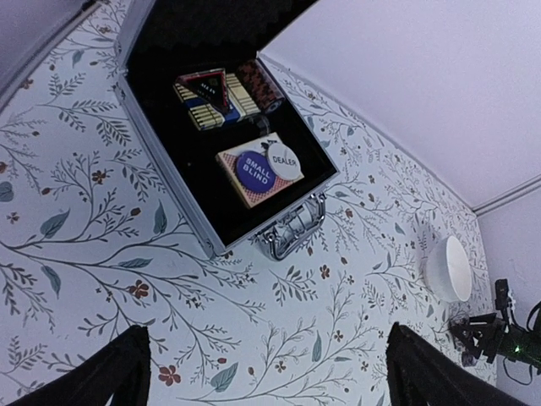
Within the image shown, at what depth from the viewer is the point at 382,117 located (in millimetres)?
569

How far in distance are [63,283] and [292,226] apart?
0.792 ft

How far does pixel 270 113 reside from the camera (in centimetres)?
35.7

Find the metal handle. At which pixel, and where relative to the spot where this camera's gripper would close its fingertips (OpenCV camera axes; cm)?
[296, 228], offset (3.3, -1.8, 23.7)

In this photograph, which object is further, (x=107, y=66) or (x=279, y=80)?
(x=279, y=80)

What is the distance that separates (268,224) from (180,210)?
0.08 metres

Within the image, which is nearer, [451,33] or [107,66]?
[107,66]

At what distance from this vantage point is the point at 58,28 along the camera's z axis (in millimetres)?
285

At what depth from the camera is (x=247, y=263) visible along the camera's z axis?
0.28 meters

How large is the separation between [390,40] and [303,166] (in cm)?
29.7

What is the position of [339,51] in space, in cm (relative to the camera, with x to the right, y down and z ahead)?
(12.6, -26.0, 45.1)

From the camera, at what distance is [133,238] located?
0.746ft

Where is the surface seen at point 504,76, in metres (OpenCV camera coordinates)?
(0.476, -0.247, 0.407)

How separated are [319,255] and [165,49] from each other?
288 mm

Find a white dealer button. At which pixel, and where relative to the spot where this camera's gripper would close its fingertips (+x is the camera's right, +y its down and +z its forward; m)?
(284, 160), offset (0.018, -0.095, 0.222)

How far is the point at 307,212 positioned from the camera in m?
0.35

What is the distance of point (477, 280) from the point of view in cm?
60.7

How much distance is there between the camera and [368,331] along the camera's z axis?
32.9 cm

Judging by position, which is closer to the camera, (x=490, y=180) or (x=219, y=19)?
(x=219, y=19)
